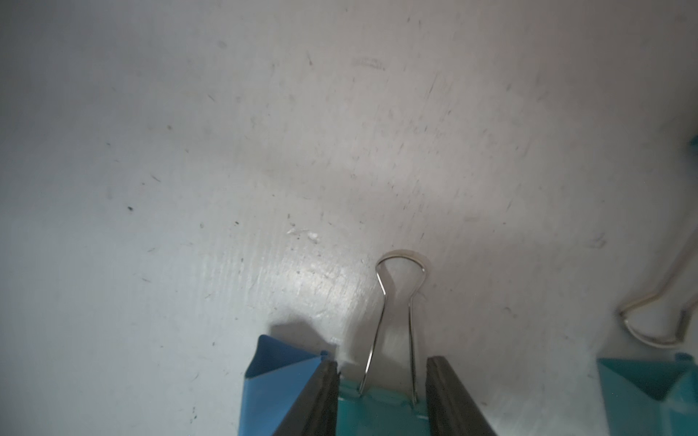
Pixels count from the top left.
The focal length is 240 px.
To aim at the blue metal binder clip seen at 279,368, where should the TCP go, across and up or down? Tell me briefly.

Approximately 35 mm to the left and 1 mm down.

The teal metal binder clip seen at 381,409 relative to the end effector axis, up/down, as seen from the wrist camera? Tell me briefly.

That's 15 mm down, gripper frame.

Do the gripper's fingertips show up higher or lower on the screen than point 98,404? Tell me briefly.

The gripper's fingertips are higher in the image.

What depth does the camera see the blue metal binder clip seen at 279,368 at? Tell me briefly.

95 mm from the camera.

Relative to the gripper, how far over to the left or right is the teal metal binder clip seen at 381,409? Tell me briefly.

Something like 4 mm to the right.

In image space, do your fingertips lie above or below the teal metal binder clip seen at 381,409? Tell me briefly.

The fingertips appear above the teal metal binder clip seen at 381,409 in the image.

